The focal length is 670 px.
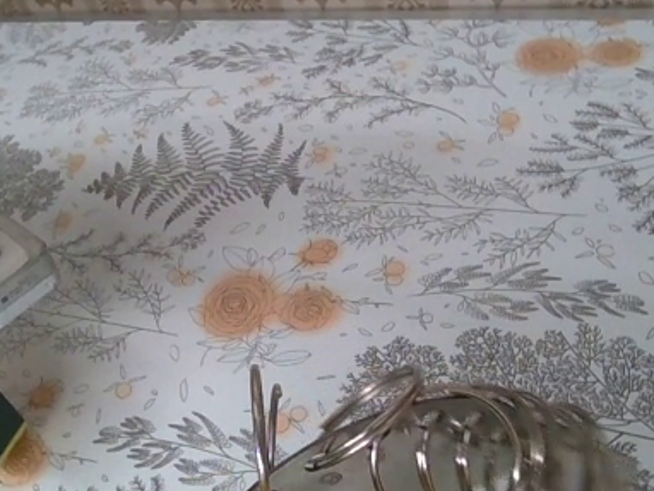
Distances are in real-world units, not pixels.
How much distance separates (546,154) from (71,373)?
0.994 ft

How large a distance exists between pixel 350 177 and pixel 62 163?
0.716 feet

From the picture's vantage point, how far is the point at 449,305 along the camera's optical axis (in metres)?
0.353

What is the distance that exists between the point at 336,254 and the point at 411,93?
14.2 cm

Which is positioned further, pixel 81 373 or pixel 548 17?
pixel 548 17

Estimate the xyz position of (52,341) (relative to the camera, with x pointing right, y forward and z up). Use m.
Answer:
(-0.162, 0.379, -0.057)

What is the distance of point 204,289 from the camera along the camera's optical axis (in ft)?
1.263

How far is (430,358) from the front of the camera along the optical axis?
336 millimetres

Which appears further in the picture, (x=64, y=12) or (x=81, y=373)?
(x=64, y=12)

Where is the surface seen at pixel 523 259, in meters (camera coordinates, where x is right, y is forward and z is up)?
(0.102, 0.364, -0.008)

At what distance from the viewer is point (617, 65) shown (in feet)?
1.465

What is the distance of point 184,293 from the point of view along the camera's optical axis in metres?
0.386

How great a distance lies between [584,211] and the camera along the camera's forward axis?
1.241ft

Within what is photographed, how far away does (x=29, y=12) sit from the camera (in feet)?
2.216

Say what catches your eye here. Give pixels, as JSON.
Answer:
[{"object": "keyring", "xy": [418, 455]}]

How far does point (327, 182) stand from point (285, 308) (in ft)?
0.315

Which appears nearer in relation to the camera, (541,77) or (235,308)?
(235,308)

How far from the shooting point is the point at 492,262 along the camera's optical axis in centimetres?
36.6
